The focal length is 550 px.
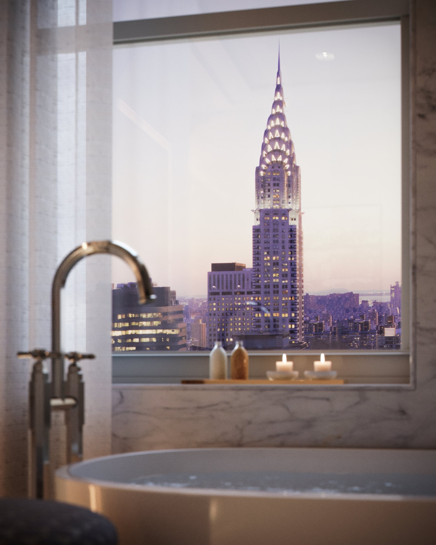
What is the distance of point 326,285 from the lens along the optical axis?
2.56m

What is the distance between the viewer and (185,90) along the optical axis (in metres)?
2.71

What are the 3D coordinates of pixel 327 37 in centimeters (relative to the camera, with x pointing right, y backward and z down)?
(51, -259, -110)

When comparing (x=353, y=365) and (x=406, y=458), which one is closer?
(x=406, y=458)

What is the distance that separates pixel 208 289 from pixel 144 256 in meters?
0.34

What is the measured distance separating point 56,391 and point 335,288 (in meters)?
1.47

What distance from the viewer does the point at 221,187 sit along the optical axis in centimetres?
269

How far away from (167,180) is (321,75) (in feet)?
2.90

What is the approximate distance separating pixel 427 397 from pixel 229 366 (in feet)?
2.83

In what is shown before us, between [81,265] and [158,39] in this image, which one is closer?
[81,265]

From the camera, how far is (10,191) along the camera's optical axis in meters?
2.30

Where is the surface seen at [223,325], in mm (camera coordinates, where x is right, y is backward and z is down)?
(26, -2631, 251)

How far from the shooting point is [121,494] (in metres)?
1.52

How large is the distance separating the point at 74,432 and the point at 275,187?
1.54 m

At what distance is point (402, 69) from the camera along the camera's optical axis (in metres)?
2.49

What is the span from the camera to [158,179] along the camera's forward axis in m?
2.69

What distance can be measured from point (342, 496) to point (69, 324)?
1.30m

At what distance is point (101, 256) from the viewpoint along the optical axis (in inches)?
89.7

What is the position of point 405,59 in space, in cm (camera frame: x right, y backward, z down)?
(84, -249, -96)

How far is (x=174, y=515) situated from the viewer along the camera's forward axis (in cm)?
148

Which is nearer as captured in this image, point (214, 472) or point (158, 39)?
point (214, 472)
